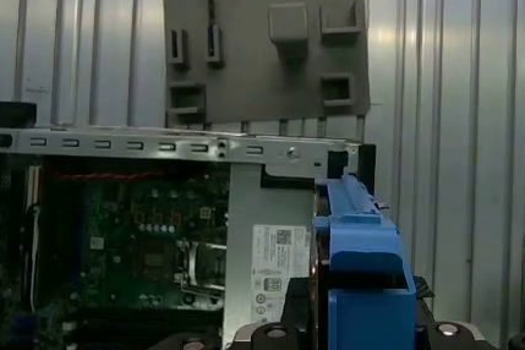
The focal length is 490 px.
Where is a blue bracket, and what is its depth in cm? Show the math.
Position in the image: (371, 321)
Opposite edges: (328, 291), (414, 284)
Size in pixels = √((414 - 328)² + (291 - 284)²) = 86 px
Real size ≈ 2.2 cm
Depth = focal length × real size / size in pixels = 490 × 2.2 / 86 = 12.5 cm
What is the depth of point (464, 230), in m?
0.507
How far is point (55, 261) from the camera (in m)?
0.436
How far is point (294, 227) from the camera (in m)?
0.346
